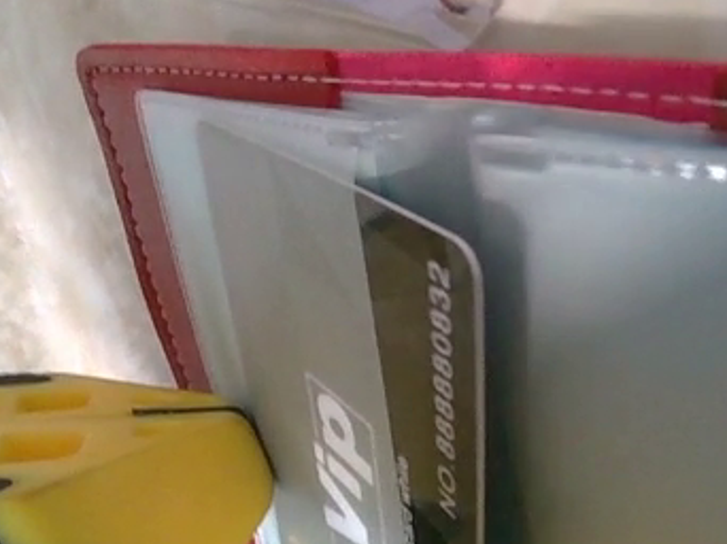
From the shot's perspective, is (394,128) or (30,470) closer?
(394,128)

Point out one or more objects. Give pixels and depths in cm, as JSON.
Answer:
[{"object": "black VIP card", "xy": [438, 372], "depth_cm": 8.0}]

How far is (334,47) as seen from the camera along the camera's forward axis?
0.10 metres

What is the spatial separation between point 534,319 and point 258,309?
0.163 ft

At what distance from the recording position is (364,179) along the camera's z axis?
84 millimetres

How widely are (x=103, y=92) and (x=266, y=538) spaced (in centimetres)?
7.9

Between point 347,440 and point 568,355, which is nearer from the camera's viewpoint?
point 568,355

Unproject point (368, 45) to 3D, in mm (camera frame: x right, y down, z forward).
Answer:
(1, -25, 94)

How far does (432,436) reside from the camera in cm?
8.5

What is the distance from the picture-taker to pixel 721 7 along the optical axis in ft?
0.20

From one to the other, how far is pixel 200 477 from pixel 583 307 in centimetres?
6.8

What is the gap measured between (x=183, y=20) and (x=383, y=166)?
60 millimetres

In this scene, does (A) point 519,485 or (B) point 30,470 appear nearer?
(A) point 519,485

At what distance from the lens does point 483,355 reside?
7.5 centimetres

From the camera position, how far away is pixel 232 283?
0.392ft

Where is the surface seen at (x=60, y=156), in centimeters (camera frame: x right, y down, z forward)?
(-6.6, -2.5, 19.1)

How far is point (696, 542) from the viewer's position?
0.07 meters

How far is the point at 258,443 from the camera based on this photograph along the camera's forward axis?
0.427ft
